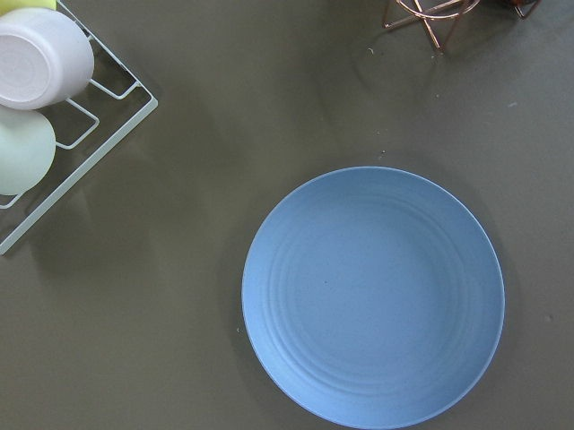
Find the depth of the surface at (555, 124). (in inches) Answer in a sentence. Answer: Along the camera's viewing axis, the surface at (555, 124) is 15.6 inches out.
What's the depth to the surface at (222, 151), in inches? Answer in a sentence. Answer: From the lens, the surface at (222, 151) is about 16.7 inches away.
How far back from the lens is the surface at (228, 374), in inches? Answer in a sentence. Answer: The estimated depth of the surface at (228, 374) from the camera is 15.4 inches.
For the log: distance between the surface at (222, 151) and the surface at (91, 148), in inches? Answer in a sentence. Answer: As the crow flies, the surface at (222, 151) to the surface at (91, 148) is 5.5 inches.
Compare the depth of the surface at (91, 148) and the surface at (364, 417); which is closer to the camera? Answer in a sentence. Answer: In the depth comparison of the surface at (91, 148) and the surface at (364, 417), the closer one is the surface at (364, 417).
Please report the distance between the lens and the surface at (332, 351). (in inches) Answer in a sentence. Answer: The camera is separated from the surface at (332, 351) by 15.0 inches.
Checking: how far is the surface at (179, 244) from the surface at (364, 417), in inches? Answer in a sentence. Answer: distance from the surface at (179, 244) to the surface at (364, 417) is roughly 9.2 inches
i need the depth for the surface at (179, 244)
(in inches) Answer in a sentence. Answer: The depth of the surface at (179, 244) is 16.3 inches.
